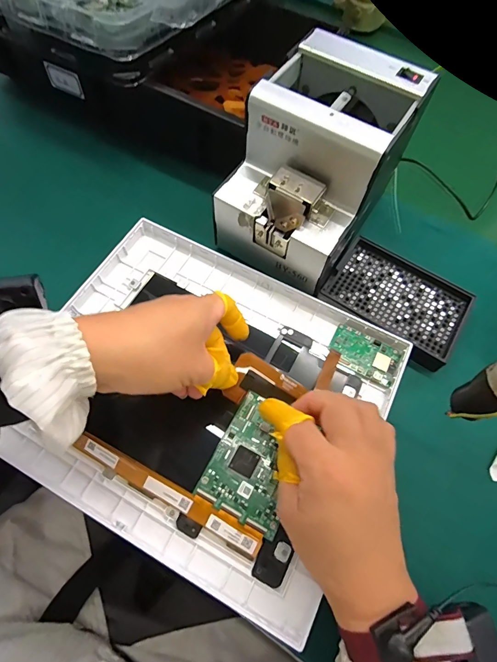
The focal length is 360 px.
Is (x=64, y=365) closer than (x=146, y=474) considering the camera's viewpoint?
Yes

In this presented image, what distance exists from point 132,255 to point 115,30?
0.737 feet

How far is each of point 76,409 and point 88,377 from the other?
0.088ft

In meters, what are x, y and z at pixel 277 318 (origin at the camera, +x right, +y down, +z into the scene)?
(0.028, -0.012, 0.354)

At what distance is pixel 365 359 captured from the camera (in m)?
0.34

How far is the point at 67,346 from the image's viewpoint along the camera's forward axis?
0.617 ft

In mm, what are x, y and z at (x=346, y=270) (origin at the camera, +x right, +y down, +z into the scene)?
(105, -64, 383)

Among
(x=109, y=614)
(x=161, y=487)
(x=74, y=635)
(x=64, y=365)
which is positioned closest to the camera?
(x=64, y=365)

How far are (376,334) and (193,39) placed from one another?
40.6 centimetres

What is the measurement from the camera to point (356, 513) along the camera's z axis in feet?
0.70

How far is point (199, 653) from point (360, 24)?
92.3cm

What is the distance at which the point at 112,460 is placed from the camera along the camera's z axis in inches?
11.26

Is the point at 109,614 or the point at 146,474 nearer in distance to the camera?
the point at 146,474

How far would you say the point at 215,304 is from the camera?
26.4 cm

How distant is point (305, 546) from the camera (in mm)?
225

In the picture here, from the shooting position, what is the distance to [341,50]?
0.33 meters

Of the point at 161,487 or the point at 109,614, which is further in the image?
the point at 109,614

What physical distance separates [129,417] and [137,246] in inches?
7.18

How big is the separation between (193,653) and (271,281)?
1.314ft

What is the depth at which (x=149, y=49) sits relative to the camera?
0.37m

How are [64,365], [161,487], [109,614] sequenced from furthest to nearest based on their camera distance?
[109,614], [161,487], [64,365]

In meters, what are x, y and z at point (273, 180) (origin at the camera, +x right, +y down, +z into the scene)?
(0.022, -0.130, 0.311)

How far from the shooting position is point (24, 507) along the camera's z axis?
0.48 metres
